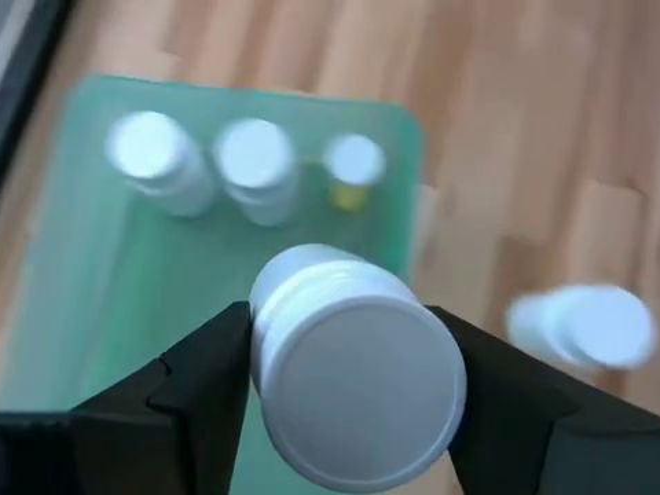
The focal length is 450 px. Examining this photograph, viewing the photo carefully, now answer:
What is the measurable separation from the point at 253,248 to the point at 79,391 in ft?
0.456

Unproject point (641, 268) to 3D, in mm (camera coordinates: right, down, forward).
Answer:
(192, 13, 286)

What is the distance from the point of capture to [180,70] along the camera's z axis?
0.304 meters

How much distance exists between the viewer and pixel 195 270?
278mm

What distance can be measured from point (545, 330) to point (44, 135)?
33.3 cm

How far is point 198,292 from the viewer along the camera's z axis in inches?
10.83

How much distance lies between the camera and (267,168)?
0.215m

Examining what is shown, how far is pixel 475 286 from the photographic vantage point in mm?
282

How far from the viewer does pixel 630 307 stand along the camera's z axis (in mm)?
209

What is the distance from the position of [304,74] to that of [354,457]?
0.278 m

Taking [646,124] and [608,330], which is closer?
[608,330]

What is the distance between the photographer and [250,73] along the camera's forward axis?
1.001 feet

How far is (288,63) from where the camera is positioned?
307mm

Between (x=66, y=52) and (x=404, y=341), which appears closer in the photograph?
(x=404, y=341)

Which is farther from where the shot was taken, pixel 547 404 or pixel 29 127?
pixel 29 127

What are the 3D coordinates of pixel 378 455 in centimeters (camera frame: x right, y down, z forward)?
(0.8, 3.6, 7.7)

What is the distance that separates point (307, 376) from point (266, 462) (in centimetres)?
21.6

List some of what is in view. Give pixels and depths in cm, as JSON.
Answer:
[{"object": "white pill bottle", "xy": [355, 365], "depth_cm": 7.5}]
